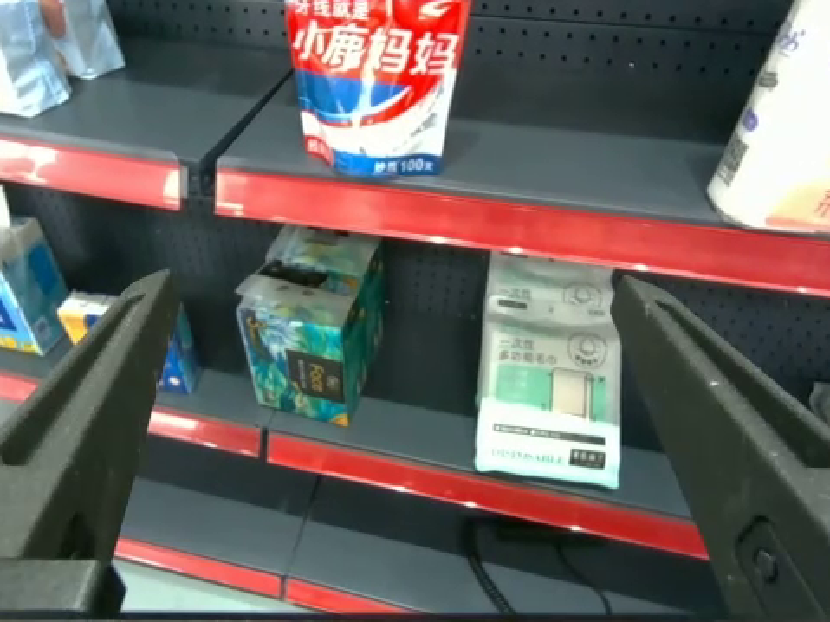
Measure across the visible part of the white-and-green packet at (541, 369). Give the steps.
Actual size ≈ 17.2 cm
Edges: (480, 364), (622, 376)
Apparent size = √((622 - 480)² + (376 - 364)²) = 143 px
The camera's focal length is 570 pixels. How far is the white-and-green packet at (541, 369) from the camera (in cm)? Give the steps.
Distance = focal length × actual size / apparent size = 570 × 17.2 / 143 = 68.6 cm
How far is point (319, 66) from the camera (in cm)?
44.3
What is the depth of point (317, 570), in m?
0.92
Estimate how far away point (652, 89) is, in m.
0.59
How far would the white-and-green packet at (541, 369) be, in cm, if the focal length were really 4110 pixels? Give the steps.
Distance = focal length × actual size / apparent size = 4110 × 17.2 / 143 = 494.3 cm
